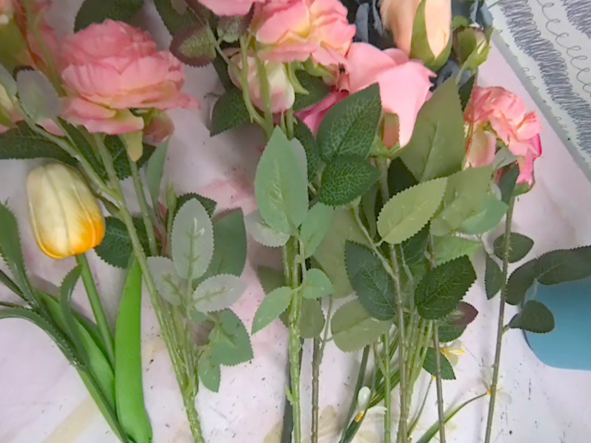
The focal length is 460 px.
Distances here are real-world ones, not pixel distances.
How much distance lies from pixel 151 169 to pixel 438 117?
0.573 feet

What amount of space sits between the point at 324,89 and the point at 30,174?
0.532 ft

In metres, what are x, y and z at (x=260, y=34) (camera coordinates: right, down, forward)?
(-0.017, -0.088, 0.238)

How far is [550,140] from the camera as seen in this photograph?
509mm

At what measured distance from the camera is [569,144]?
55.9cm

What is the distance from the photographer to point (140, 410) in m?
0.248

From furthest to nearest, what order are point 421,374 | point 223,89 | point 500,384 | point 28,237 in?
point 500,384
point 421,374
point 223,89
point 28,237

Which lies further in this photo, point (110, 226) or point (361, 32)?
point (361, 32)

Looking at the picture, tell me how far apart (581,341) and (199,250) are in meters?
0.356

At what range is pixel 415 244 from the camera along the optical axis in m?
0.294

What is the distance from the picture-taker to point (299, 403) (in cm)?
31.4

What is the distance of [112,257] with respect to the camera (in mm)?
256

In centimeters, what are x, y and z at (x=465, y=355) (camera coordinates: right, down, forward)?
(15.5, 11.5, 40.5)

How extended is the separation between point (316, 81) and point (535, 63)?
1.158 ft

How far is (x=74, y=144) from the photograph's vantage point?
21.8cm

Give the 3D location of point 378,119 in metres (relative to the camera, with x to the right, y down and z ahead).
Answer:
(0.048, -0.053, 0.262)

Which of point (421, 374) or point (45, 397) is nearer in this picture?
point (45, 397)

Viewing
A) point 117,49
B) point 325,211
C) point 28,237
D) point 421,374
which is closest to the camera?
point 117,49

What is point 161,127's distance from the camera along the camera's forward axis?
0.247m

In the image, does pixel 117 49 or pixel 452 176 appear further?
pixel 452 176

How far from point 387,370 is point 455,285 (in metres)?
0.092

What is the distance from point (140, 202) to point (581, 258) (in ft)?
1.174

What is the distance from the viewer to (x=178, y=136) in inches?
11.39
